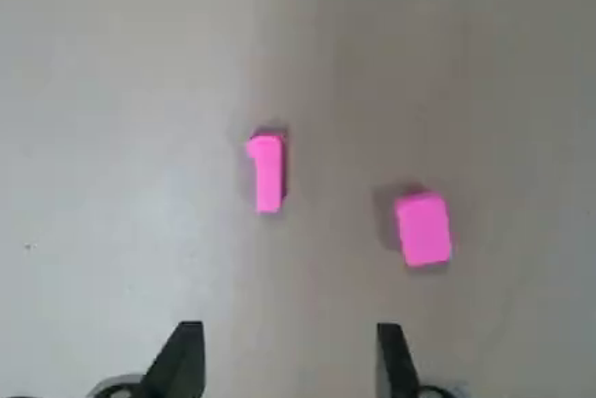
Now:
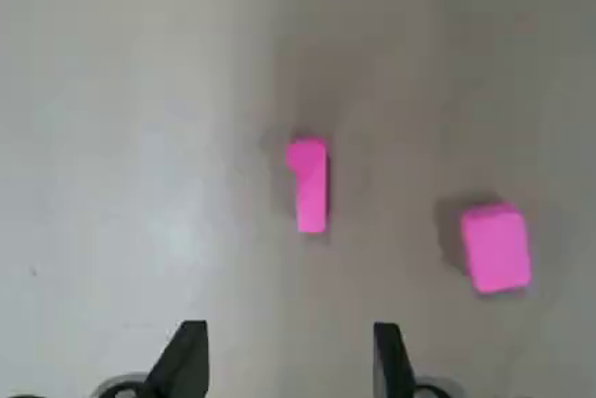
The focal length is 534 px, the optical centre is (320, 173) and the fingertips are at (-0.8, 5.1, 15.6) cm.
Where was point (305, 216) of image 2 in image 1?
[262, 199]
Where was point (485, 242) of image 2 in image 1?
[414, 223]
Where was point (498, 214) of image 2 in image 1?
[425, 200]
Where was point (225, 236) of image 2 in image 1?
[195, 218]
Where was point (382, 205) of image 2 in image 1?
[329, 191]
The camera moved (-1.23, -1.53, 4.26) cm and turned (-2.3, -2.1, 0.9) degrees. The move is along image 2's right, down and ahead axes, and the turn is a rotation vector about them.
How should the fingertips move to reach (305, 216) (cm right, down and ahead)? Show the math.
Match in image 1: (262, 199)
Lens distortion: small
Corrected for the turn = (262, 199) rotated by (2.3, 2.1, -0.9) degrees = (282, 178)
Shift in y = 178 - 216 = -38 px
Pixels from centre = 178 - 173 = 5 px
Depth = (focal length * move down - pixels from centre * move ahead) / shift = (534 * (-1.53) - 5 * 4.26) / (-38) = (-817.02 - 21.3) / (-38) = -838.32 / (-38) = 22.1 cm
Right of the camera = (x - centre x) * depth / focal length = (305 - 320) * 22.1 / 534 = -0.6 cm
Down from the camera = (y - centre y) * depth / focal length = (216 - 173) * 22.1 / 534 = 1.8 cm
Offset = (right, down, depth) - fingertips = (-0.6, 1.8, 22.1) - (-0.8, 5.1, 15.6) = (0.2, -3.3, 6.5) cm
Between the fingers? no
